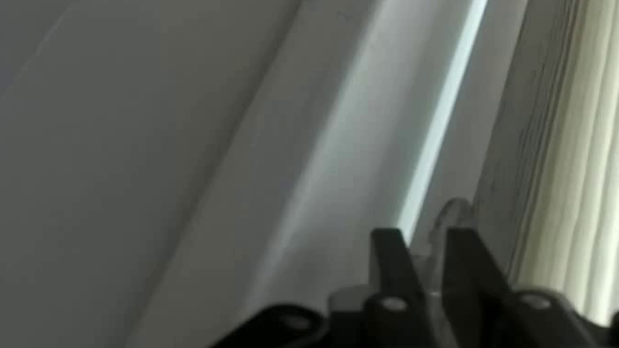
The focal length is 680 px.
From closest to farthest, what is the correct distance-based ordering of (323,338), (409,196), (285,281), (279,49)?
(323,338), (285,281), (409,196), (279,49)

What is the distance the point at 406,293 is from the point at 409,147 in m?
0.05

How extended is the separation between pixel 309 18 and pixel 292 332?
0.11 m

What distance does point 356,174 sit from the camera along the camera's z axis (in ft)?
0.55

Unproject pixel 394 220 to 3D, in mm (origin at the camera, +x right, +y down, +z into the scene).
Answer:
(21, 11, 167)

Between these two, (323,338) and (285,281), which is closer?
(323,338)

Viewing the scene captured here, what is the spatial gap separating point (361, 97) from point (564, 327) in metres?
0.08

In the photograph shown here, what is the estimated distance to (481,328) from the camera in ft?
0.45

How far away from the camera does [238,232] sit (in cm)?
15.6

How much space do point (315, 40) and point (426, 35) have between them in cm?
3.2

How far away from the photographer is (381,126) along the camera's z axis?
0.18 metres

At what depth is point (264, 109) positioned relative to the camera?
0.582 feet

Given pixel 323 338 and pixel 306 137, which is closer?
pixel 323 338

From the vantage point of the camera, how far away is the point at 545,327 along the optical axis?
119 millimetres

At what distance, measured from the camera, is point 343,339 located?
4.89 inches

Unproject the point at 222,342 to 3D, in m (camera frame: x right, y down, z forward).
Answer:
(-0.015, 0.029, 0.113)

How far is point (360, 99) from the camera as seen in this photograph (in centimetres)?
17.6

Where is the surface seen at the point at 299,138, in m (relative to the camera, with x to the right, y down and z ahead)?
(-0.002, -0.009, 0.169)

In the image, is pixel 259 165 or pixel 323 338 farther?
pixel 259 165

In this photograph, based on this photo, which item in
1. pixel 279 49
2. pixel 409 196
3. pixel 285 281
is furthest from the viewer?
pixel 279 49

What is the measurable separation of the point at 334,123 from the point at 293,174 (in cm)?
1.9

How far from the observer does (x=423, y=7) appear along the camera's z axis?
19.7 centimetres
